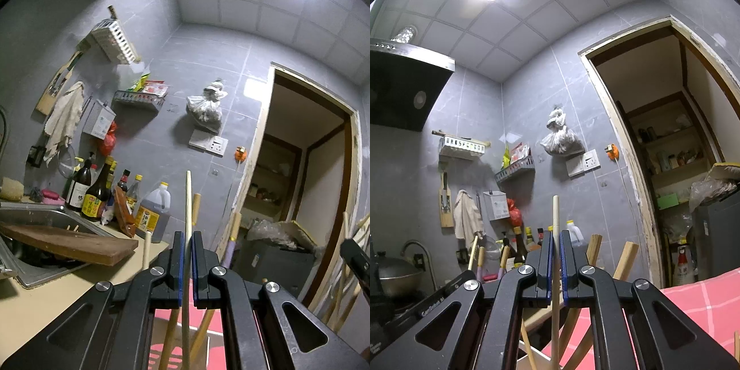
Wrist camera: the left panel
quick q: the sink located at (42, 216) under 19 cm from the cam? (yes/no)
No.
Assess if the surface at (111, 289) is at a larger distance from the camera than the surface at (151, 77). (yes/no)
No.
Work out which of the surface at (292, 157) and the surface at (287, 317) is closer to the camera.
Looking at the surface at (292, 157) and the surface at (287, 317), what sits nearer the lens is the surface at (287, 317).
